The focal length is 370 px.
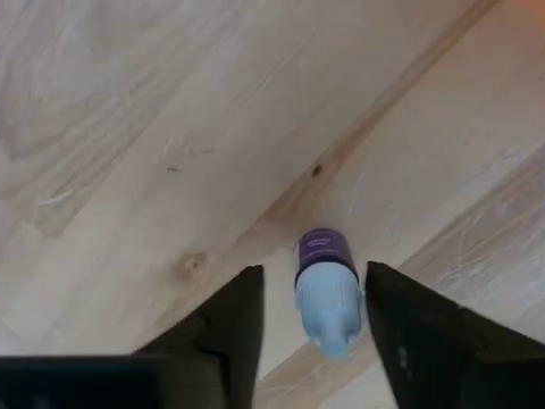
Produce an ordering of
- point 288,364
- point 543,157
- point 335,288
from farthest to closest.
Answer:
point 288,364, point 543,157, point 335,288

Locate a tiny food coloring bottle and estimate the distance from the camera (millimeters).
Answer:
[323,286], 95 millimeters

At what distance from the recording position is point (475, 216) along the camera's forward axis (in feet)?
0.401

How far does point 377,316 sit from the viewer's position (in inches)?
3.70

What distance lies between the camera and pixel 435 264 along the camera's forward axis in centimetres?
12.9

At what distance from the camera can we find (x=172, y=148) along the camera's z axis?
0.119 metres

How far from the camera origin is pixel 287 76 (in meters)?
0.110

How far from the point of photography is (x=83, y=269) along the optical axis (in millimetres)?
137

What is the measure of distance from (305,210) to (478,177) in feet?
0.186

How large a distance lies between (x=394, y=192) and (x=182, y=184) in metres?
0.070

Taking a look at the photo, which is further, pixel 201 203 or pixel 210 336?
pixel 201 203

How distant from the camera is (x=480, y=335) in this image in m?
0.062

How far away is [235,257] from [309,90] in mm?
62

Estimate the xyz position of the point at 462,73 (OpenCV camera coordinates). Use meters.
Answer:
(0.056, -0.038, 0.107)

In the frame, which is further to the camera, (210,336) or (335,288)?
(335,288)

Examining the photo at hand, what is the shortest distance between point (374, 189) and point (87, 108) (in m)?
0.095

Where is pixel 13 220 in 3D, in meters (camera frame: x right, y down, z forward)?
(-0.093, 0.006, 0.132)

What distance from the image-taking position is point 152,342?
63mm
